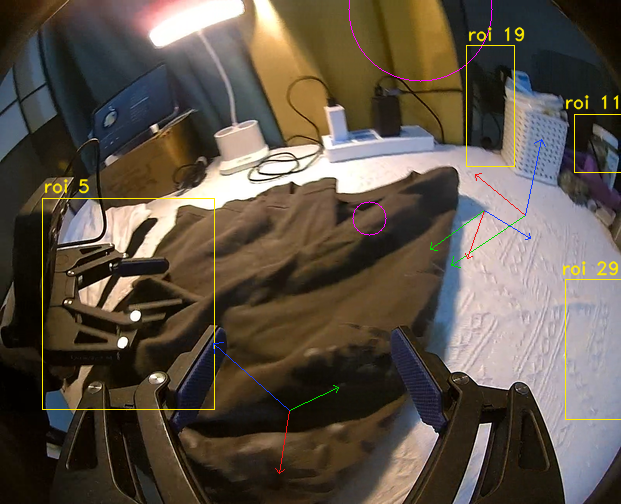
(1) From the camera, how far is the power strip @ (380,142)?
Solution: 13.0 inches
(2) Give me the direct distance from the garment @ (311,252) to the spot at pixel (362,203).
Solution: 4.1 inches
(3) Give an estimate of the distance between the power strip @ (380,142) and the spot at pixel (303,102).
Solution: 6.2 inches
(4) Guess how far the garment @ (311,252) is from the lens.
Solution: 7.4 inches
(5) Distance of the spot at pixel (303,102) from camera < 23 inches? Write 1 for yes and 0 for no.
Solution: 1
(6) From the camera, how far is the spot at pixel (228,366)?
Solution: 5.7 inches
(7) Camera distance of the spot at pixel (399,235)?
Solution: 8.0 inches
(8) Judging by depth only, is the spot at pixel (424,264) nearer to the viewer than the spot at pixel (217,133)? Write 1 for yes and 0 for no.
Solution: 1
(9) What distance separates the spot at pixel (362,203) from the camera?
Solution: 9.9 inches
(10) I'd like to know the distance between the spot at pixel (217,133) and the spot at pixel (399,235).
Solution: 16.6 inches
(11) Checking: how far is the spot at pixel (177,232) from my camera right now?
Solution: 11.9 inches
